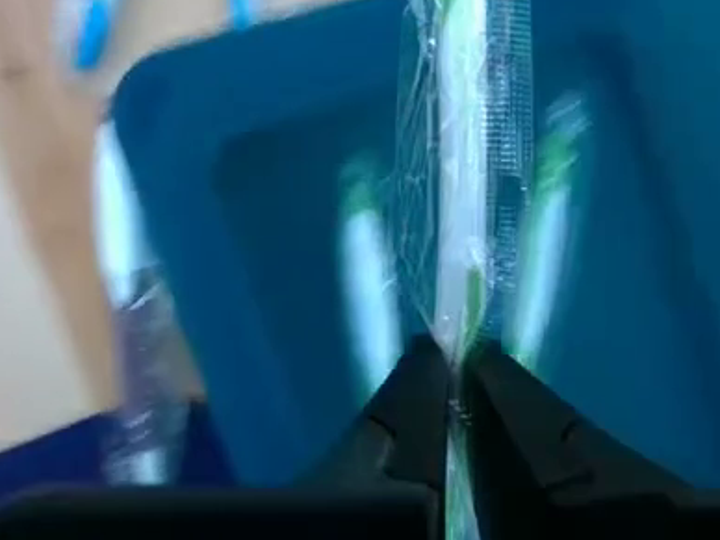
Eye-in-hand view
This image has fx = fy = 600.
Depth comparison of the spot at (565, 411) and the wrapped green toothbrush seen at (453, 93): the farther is the wrapped green toothbrush seen at (453, 93).
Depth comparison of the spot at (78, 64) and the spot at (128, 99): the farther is the spot at (78, 64).
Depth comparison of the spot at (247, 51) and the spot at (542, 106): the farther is the spot at (542, 106).
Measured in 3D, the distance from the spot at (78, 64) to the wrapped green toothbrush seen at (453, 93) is 0.16 meters.
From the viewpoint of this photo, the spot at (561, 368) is 0.22 meters away.
